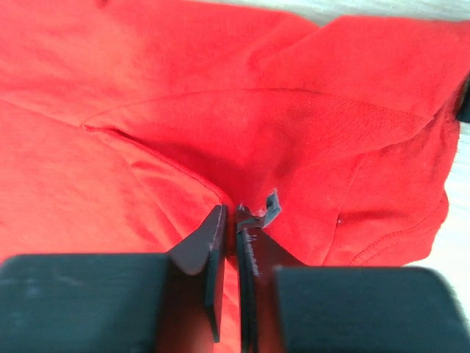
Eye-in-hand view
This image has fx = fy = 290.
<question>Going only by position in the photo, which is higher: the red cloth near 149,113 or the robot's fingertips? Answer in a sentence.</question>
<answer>The red cloth near 149,113 is higher in the photo.</answer>
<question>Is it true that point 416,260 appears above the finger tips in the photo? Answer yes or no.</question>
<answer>No.</answer>
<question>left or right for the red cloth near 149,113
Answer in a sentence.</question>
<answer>The red cloth near 149,113 lies to the gripper's left.</answer>
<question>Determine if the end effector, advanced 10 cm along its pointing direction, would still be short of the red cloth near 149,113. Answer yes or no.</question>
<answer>No</answer>
